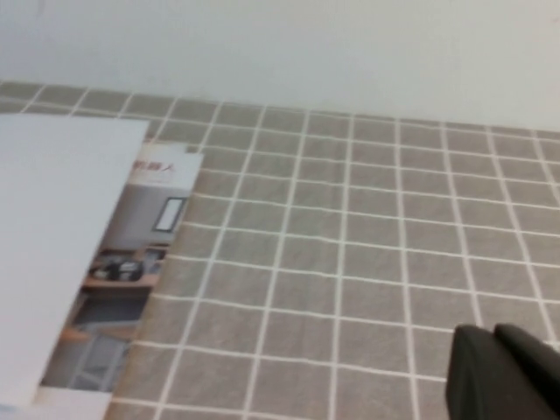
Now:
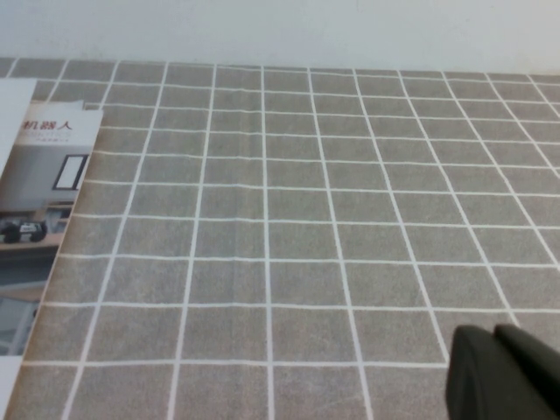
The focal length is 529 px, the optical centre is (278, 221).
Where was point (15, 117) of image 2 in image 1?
[127, 157]
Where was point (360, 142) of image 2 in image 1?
[440, 201]
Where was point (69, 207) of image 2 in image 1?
[165, 249]
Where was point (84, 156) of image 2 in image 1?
[183, 199]
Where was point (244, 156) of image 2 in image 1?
[326, 207]
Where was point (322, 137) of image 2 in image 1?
[403, 193]
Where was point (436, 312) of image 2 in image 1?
hidden
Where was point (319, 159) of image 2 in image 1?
[398, 216]
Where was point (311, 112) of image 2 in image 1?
[394, 165]
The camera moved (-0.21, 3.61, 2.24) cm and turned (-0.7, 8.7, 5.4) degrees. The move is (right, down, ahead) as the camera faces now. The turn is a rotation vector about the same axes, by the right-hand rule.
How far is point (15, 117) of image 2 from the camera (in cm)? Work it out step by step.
In image 1: (127, 157)
Lens distortion: small
With the camera's turn undone = (127, 157) rotated by (0.7, -8.7, -5.4) degrees = (29, 166)
Disparity in y = 166 − 117 = 49 px
Pixels from centre = 166 − 221 = -55 px
Depth = (focal length × move down − pixels from centre × move ahead) ÷ disparity = (529 × 3.61 − (-55) × 2.24) ÷ 49 = (1909.69 − (-123.2)) ÷ 49 = 2032.89 ÷ 49 = 41.5 cm
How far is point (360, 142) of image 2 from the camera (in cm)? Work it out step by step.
In image 1: (440, 201)
Lens distortion: small
With the camera's turn undone = (440, 201) rotated by (0.7, -8.7, -5.4) degrees = (353, 184)
Disparity in y = 184 − 142 = 42 px
Pixels from centre = 184 − 221 = -37 px
Depth = (focal length × move down − pixels from centre × move ahead) ÷ disparity = (529 × 3.61 − (-37) × 2.24) ÷ 42 = (1909.69 − (-82.88)) ÷ 42 = 1992.57 ÷ 42 = 47.4 cm
